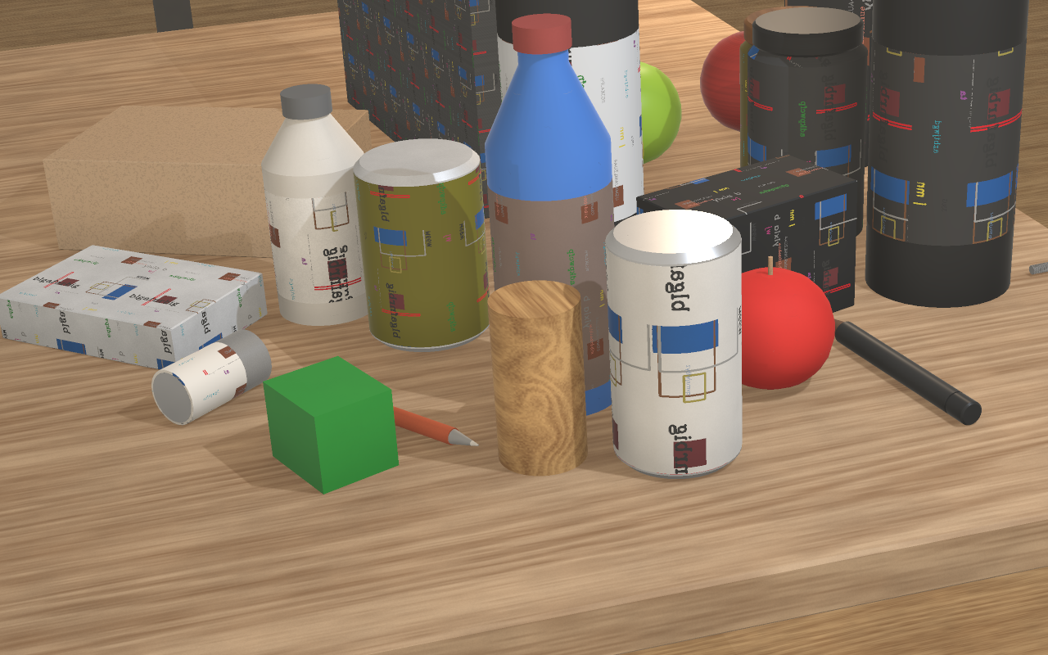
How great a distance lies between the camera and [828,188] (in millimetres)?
990

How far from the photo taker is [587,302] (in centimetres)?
89.7

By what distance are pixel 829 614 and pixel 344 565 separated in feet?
4.292

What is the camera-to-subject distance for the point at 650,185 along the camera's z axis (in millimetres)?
1247

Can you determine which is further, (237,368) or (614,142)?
(614,142)

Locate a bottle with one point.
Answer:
(313, 212)

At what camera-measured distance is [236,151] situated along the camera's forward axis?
1158mm

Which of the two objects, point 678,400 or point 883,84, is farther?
point 883,84

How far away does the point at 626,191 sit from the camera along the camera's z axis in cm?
107.2

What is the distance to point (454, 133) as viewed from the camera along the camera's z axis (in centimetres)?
122.5

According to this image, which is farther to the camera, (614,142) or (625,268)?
(614,142)

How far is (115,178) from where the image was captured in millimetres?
1160

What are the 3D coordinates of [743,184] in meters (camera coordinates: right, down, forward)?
(0.129, -0.084, 1.004)

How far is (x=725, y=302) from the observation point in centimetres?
82.1

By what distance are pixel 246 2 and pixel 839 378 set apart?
4.267 m

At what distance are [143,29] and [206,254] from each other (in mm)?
3778

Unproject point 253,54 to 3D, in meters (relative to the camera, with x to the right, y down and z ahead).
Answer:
(-0.260, -0.263, 1.643)

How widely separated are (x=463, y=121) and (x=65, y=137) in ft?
1.353
